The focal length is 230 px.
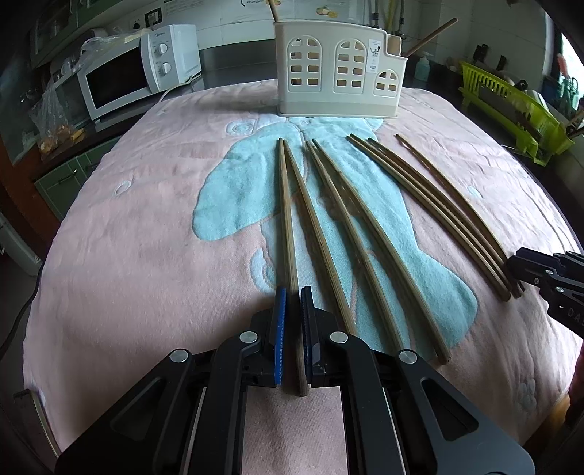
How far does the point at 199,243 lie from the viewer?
0.152 metres

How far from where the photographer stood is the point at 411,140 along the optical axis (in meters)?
0.251

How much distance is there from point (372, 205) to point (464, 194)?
0.122 m

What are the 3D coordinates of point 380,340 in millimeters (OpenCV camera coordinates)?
(49, 59, 111)

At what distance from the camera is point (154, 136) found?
277 mm

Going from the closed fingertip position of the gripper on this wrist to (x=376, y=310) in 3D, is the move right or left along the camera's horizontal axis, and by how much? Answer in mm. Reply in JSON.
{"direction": "right", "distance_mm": 49}

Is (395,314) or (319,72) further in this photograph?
(319,72)

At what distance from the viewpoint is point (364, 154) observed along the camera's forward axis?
0.222m

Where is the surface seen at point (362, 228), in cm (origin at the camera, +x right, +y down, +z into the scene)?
(5.1, -0.6, 16.1)

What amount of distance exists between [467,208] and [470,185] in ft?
0.177

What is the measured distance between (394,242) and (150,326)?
6.92 inches

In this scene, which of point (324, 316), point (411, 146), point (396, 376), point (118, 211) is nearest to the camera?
point (396, 376)

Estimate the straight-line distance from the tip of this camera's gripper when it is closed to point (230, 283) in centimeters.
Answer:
4.0

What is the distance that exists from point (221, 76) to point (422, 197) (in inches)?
31.25

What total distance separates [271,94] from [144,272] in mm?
380

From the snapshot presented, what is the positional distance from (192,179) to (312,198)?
0.117 meters

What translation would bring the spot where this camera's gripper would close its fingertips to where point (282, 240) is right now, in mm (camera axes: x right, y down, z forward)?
(-8, -32, 23)

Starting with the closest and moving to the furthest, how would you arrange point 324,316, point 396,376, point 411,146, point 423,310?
point 396,376 < point 324,316 < point 423,310 < point 411,146

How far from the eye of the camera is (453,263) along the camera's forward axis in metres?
0.140

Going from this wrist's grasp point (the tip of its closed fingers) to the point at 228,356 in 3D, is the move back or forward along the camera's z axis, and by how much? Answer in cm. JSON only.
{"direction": "back", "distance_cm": 6.4}

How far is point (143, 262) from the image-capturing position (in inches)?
5.54

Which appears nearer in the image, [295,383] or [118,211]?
[295,383]

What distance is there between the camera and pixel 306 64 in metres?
0.229

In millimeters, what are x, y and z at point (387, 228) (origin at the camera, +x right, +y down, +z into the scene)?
(70, -6, 161)

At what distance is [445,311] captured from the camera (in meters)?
0.118

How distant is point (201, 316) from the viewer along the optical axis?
119mm

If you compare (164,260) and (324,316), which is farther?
(164,260)
